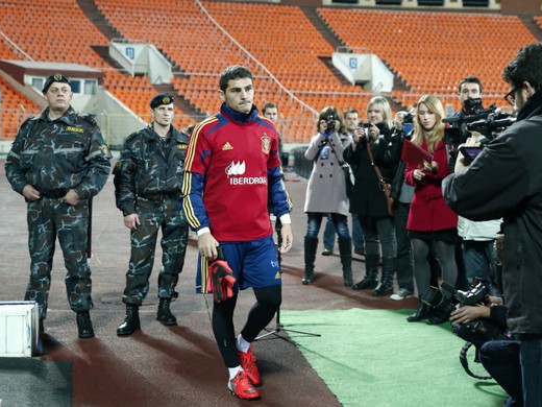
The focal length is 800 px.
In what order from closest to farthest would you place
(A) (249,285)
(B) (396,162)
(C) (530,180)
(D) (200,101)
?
(C) (530,180), (A) (249,285), (B) (396,162), (D) (200,101)

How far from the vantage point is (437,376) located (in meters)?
5.39

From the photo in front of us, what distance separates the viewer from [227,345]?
5.02 metres

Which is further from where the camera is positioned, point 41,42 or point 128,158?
point 41,42

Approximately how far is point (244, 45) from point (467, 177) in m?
33.6

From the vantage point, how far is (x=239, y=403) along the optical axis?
4.84m

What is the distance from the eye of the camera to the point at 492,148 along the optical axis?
3099 millimetres

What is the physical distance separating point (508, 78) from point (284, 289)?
5245 mm

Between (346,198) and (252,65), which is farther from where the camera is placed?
(252,65)

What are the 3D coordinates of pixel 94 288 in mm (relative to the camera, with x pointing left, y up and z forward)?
(1789, -860, 8137)

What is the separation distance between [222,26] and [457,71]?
432 inches

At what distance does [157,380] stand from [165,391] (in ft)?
0.77

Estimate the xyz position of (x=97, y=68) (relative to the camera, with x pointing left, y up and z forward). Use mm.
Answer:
(6573, 5113, 30439)

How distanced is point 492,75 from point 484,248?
31355mm

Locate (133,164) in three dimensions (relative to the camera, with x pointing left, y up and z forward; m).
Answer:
(1.13, 0.32, 6.63)

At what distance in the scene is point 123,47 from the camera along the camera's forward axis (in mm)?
32516

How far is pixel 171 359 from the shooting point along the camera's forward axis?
5.75 meters

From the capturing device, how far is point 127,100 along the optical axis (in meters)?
28.7

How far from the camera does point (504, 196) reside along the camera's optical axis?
10.1 ft

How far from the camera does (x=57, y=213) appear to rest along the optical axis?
611 cm

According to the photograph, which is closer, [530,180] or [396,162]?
[530,180]

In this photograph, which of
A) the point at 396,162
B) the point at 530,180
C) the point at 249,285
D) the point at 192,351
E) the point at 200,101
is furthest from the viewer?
the point at 200,101

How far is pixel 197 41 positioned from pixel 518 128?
109 ft
